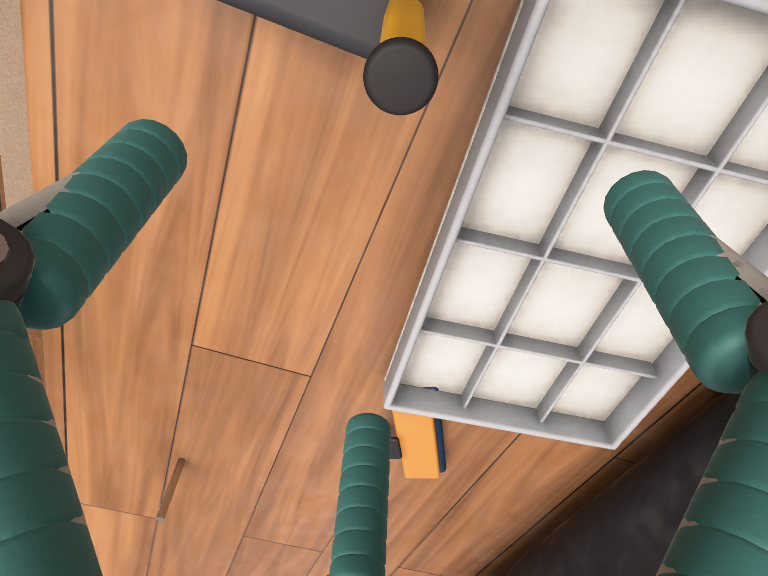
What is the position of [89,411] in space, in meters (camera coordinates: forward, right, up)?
(0.644, -0.355, -0.149)

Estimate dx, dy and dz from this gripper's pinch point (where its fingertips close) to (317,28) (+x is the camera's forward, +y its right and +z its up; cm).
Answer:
(14.6, -3.5, 13.2)

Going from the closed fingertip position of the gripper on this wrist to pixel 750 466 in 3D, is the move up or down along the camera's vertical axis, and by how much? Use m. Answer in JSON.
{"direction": "down", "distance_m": 0.022}

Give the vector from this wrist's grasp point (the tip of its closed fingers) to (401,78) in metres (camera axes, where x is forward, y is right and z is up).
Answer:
(0.066, 0.006, 0.075)

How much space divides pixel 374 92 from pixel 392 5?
0.247ft

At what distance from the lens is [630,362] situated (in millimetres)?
529

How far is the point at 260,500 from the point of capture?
765 millimetres

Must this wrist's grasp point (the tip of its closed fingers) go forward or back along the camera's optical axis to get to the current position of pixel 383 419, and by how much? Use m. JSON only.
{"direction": "forward", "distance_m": 0.032}

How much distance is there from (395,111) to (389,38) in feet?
0.10

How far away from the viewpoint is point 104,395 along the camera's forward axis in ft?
2.04

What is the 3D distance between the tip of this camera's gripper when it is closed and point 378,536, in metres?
0.07

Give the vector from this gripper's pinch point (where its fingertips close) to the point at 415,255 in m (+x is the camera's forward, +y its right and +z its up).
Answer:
(0.347, 0.028, 0.027)

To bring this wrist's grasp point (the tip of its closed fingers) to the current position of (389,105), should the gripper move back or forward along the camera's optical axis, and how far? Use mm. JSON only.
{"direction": "forward", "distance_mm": 73}

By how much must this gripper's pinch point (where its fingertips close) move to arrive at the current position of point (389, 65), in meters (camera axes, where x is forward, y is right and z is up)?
(0.063, 0.002, 0.078)

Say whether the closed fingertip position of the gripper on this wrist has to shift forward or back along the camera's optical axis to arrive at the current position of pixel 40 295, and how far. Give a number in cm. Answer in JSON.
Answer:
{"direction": "back", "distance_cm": 5.8}

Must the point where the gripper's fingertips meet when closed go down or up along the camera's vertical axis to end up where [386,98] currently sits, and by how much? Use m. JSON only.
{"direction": "up", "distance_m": 0.069}

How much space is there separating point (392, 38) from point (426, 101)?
0.083ft

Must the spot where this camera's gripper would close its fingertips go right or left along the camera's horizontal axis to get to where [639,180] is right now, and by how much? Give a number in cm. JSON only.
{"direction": "right", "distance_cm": 4.9}

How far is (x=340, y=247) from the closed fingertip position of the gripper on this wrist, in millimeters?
348

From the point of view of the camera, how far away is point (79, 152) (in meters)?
0.42
